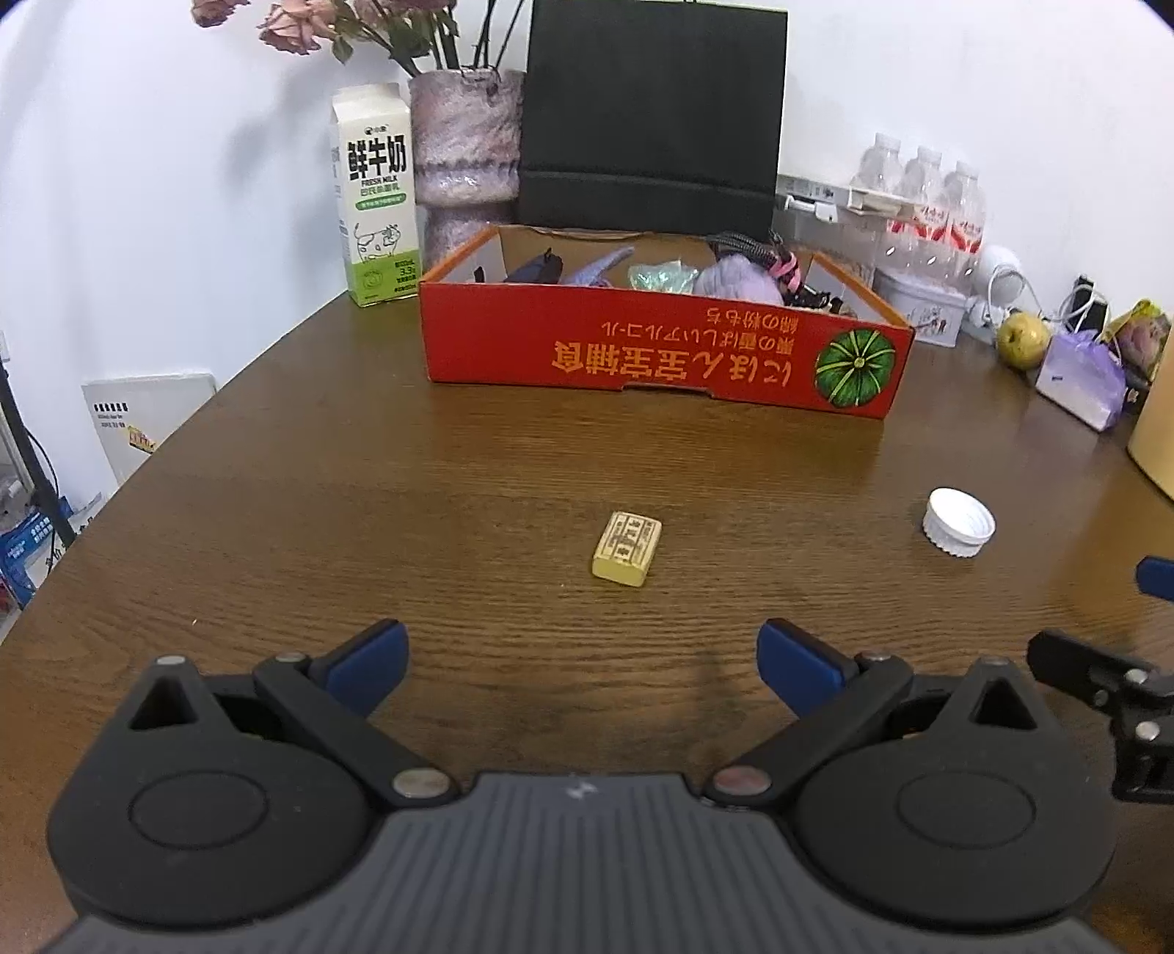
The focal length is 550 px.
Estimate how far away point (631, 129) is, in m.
0.448
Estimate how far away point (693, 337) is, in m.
0.325
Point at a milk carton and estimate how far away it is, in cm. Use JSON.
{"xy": [368, 117], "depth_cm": 40.1}
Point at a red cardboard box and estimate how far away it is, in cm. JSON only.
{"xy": [486, 332], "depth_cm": 33.4}
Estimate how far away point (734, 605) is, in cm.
21.2
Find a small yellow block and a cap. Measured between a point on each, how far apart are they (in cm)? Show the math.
Small yellow block: at (625, 548), depth ≈ 21.9 cm
Cap: at (955, 525), depth ≈ 22.9 cm
Difference in the image plane ≈ 17.0 cm
Depth difference = 22.9 - 21.9 = 1.0 cm
Distance = √(difference in the image plane² + depth difference²) = √(17.0² + 1.0²) = 17.0 cm
